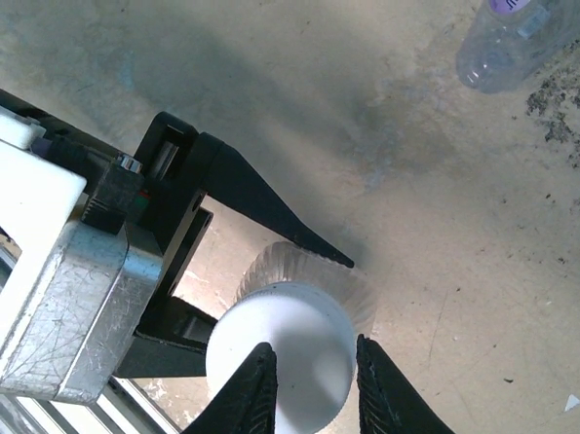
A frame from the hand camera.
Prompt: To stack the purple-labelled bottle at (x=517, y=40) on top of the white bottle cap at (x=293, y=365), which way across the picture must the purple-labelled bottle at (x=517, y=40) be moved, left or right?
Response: Left

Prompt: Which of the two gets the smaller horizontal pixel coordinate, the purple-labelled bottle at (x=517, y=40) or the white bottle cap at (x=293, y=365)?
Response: The white bottle cap

